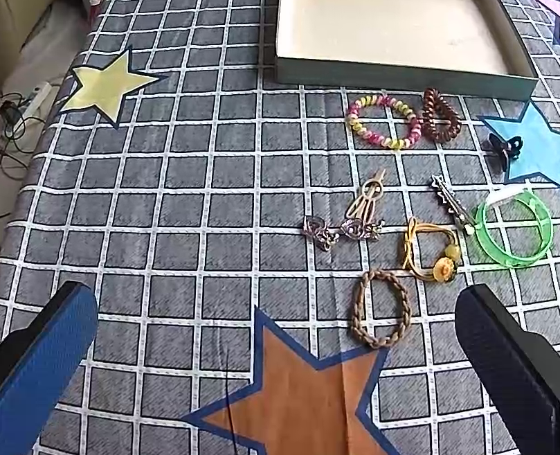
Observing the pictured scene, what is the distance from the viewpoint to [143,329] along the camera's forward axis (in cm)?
31.1

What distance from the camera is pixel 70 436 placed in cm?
27.0

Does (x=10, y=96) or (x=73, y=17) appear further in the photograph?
(x=73, y=17)

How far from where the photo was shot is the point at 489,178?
0.366m

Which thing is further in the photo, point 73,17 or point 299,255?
point 73,17

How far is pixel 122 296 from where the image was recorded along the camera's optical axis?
0.323 m

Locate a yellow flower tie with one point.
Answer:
[432, 251]

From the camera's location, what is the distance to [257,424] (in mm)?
280

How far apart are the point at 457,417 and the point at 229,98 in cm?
35.8

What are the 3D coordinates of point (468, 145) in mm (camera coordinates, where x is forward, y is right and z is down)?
(384, 185, -75)

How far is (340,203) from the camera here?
1.176ft

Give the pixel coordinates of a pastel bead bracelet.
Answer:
[384, 122]

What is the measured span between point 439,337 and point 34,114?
49.75 inches

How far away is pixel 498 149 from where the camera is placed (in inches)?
14.68

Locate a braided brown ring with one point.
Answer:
[381,307]

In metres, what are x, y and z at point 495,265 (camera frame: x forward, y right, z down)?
(0.327, 0.180, 0.037)

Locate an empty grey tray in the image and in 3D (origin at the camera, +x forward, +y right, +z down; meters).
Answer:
(401, 80), at (0.403, 0.125, -0.146)

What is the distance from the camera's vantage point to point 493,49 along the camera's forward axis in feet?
1.458

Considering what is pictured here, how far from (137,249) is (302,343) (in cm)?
15.3

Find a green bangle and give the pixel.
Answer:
[513,230]

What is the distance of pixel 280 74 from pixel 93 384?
33.4cm

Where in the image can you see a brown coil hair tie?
(441, 115)

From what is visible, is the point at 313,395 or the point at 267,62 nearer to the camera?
the point at 313,395
